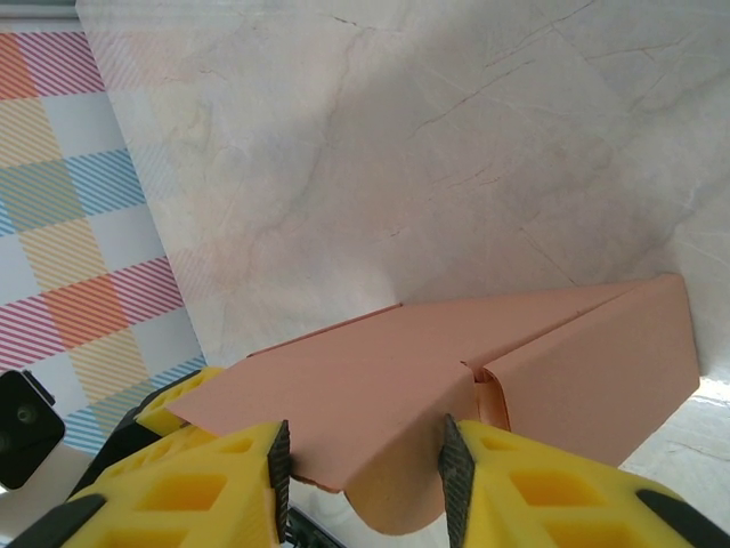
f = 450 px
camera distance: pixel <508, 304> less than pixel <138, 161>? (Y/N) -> Y
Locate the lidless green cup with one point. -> lidless green cup not visible
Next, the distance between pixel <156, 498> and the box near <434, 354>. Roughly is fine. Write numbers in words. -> eight centimetres
